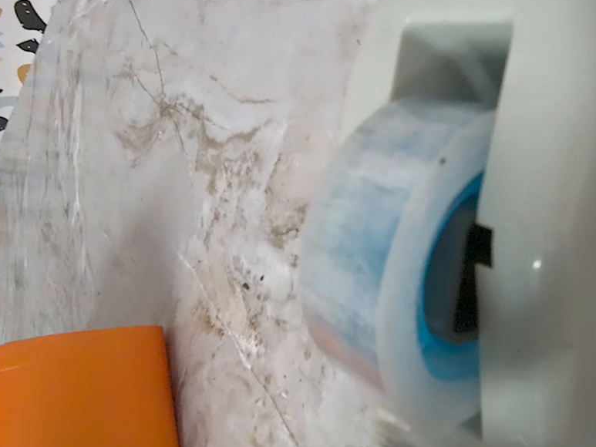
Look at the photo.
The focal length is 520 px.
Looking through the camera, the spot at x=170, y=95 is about 30.2 centimeters away.
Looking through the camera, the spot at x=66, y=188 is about 48.2 centimeters away.
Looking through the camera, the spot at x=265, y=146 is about 21.7 centimeters away.
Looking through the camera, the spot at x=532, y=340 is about 7.0 centimeters away.
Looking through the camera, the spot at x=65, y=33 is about 49.7 centimeters away.
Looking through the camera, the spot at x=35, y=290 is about 57.1 centimeters away.
